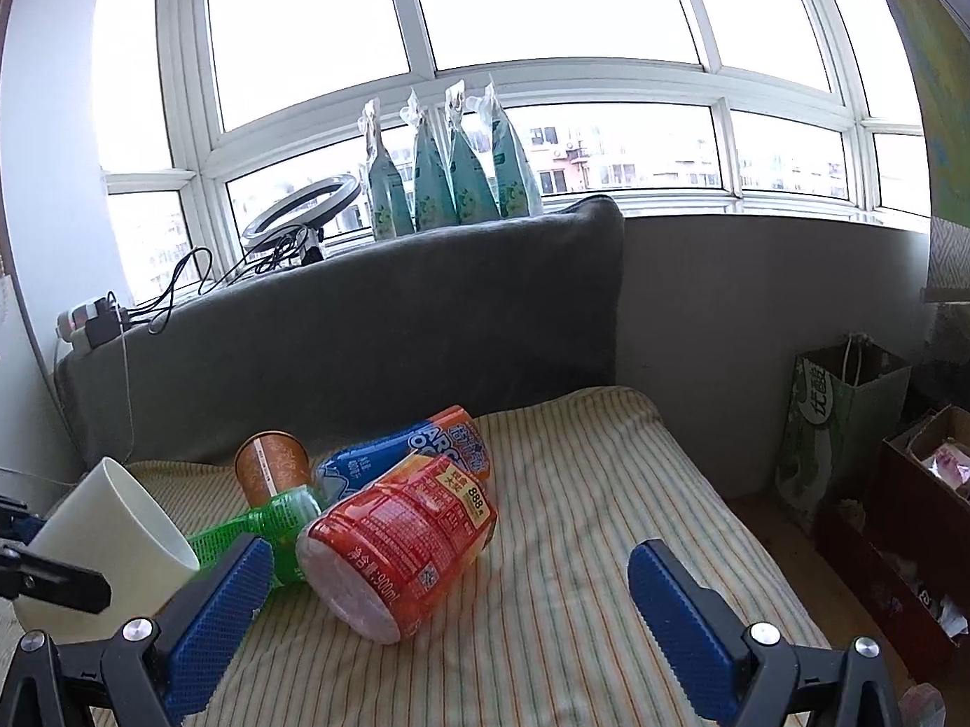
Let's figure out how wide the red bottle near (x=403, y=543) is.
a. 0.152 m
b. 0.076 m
b
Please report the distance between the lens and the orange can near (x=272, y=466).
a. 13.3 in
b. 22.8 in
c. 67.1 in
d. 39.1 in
a
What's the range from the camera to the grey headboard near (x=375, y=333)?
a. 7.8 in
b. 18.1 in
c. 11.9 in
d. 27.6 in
b
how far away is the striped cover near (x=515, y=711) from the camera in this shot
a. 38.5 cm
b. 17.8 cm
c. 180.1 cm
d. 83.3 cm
b
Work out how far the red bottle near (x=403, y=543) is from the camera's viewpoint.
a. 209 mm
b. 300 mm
a
